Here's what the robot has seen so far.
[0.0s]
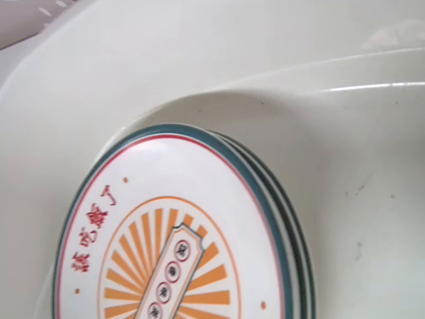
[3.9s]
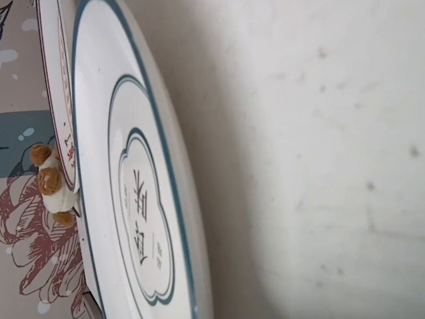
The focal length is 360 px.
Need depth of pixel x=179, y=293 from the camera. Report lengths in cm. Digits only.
12.0

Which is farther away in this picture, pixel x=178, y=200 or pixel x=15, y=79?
pixel x=15, y=79

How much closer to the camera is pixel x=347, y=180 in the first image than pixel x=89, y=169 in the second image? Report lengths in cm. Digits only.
6.1

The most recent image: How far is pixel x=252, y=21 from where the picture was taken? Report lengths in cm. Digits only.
7.0

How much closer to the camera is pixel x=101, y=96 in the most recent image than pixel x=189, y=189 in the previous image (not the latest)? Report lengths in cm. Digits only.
3.0

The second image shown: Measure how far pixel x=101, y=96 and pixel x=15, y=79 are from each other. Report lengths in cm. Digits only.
44.0

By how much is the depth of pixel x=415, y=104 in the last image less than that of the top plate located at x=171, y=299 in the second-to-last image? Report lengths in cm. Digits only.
14.4

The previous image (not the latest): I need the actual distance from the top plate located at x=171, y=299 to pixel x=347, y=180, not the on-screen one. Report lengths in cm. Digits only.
10.8

